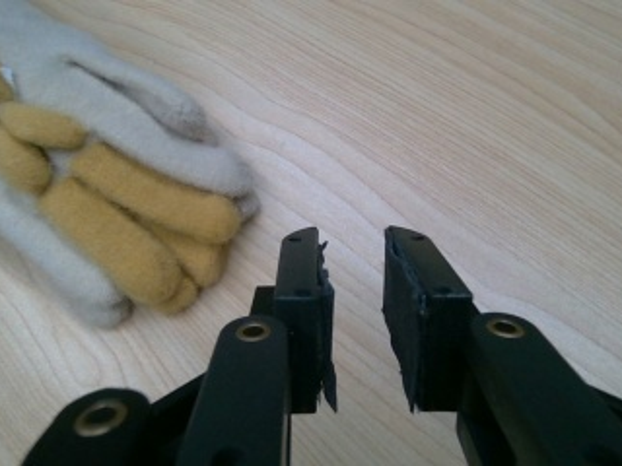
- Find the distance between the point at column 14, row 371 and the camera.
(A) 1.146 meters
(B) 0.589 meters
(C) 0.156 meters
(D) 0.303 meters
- C
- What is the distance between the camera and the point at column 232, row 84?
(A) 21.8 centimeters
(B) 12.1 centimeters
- A
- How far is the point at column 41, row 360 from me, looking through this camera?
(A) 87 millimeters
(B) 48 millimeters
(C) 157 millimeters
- C
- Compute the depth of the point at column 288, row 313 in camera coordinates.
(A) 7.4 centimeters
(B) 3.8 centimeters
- A
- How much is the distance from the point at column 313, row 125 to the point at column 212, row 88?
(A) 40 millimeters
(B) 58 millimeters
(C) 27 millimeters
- B
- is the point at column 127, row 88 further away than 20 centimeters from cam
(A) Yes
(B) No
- B
